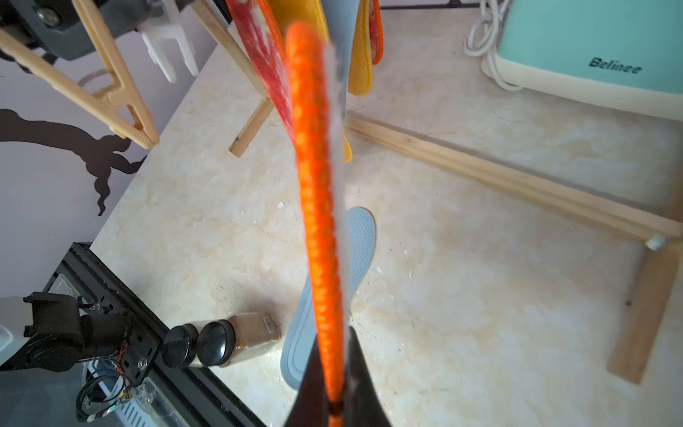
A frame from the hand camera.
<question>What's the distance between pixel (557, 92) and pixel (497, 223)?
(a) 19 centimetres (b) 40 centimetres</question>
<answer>a</answer>
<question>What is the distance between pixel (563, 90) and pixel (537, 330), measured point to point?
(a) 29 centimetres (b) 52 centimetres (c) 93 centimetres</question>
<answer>a</answer>
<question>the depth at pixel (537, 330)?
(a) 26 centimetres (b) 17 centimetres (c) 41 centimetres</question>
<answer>a</answer>
